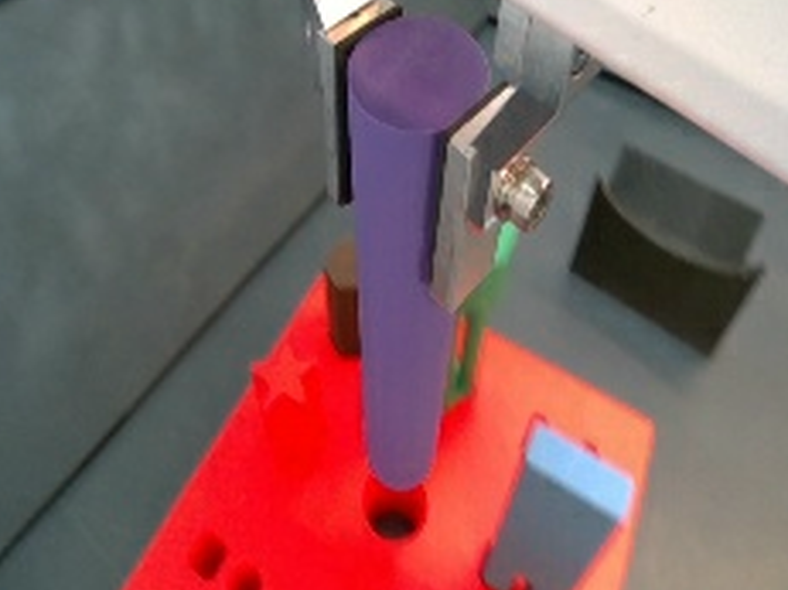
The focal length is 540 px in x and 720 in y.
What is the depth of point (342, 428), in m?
0.327
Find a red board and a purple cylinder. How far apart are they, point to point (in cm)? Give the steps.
Red board: pixel (264, 557), depth ≈ 29.0 cm
Purple cylinder: pixel (411, 80), depth ≈ 12.7 cm
Gap in the image plane ≈ 15.3 cm
Depth gap = 29.0 − 12.7 = 16.3 cm
Total distance = √(gap in the image plane² + depth gap²) = √(15.3² + 16.3²) = 22.4 cm
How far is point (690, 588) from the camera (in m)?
0.330
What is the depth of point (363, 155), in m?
0.132
